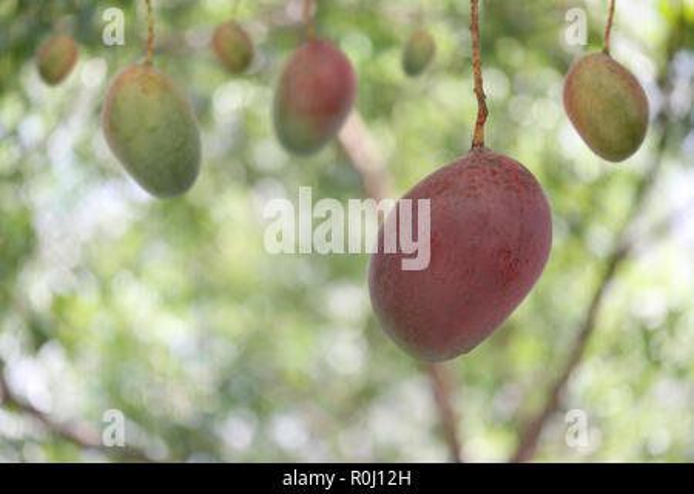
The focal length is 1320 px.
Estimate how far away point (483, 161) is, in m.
0.793
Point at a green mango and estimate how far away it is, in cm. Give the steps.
Pixel: (153, 130)
Edges: (127, 68), (179, 195)
Size in pixels = sqrt((179 - 127)^2 + (195 - 68)^2) = 137 px
Real size ≈ 9.7 cm
Depth = focal length * real size / size in pixels = 1320 * 9.7 / 137 = 93.5 cm
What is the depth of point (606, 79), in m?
0.855
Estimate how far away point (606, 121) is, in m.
0.852
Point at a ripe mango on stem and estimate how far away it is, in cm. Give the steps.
Pixel: (463, 257)
Edges: (404, 349), (522, 165)
Size in pixels = sqrt((522 - 404)^2 + (349 - 165)^2) = 219 px
Real size ≈ 12.9 cm
Depth = focal length * real size / size in pixels = 1320 * 12.9 / 219 = 77.8 cm
